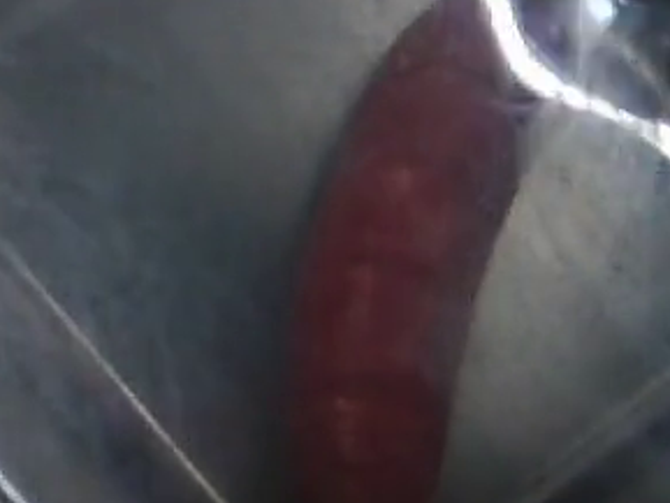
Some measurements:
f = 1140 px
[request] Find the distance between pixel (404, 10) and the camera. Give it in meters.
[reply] 0.182
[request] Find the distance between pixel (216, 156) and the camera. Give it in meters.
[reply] 0.181
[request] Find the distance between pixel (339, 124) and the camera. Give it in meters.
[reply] 0.181
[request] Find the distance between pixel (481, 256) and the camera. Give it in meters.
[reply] 0.173
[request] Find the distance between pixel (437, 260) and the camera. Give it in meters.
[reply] 0.168
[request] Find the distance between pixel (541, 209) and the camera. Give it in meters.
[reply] 0.184
